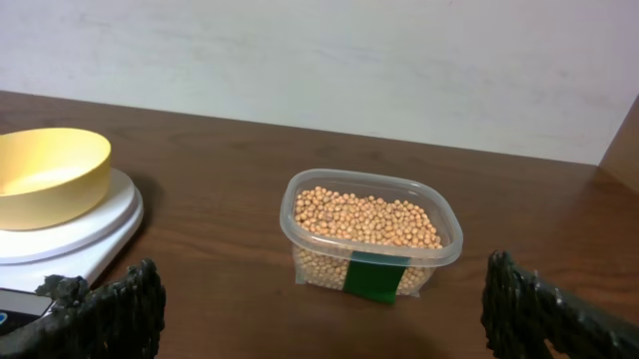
- What's the horizontal offset of the white scale near column 70, row 249 from the tool tip in this view?
- Left by 20.6 centimetres
- How much do the fingers need to go left or right to get in line with the pale yellow bowl near column 54, row 159?
- Left by 26.5 centimetres
- The white scale near column 70, row 249: how far in front of the fingers, along the direction the hand points?
- 14.5 centimetres
